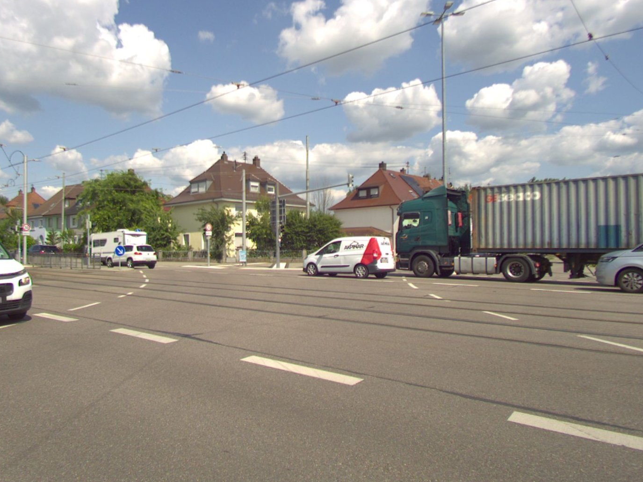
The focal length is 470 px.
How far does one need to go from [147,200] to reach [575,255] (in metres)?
45.3

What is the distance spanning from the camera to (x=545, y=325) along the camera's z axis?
8769mm

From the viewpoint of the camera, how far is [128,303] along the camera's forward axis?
38.2ft

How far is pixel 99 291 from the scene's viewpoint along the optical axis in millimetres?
15141

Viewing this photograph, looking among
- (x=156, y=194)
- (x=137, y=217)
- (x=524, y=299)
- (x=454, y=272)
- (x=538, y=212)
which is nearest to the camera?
(x=524, y=299)

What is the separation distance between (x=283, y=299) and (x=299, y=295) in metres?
1.32

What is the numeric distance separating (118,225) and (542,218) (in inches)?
1651

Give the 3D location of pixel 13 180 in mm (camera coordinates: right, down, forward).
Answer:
(-20186, -3830, 28395)

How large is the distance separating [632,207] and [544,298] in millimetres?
6541

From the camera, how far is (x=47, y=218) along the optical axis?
64408mm

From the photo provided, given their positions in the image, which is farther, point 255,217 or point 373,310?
point 255,217

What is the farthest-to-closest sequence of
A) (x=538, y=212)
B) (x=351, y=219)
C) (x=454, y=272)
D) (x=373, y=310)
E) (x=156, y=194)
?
(x=351, y=219) → (x=156, y=194) → (x=454, y=272) → (x=538, y=212) → (x=373, y=310)

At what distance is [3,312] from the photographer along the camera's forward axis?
8.56 meters

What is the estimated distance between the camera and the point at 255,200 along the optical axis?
48736mm

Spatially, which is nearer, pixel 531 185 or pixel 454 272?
pixel 531 185

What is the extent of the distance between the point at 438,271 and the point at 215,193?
103 feet

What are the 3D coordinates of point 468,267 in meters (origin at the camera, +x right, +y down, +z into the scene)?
(5.86, 1.03, 19.77)

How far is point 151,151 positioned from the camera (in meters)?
18.5

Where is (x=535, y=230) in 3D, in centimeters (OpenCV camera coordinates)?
(784, -39, 1834)

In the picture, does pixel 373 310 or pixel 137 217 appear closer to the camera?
pixel 373 310

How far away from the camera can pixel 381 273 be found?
60.8 ft

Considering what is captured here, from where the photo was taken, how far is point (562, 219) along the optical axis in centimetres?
1785

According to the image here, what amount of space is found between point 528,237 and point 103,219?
42.3m
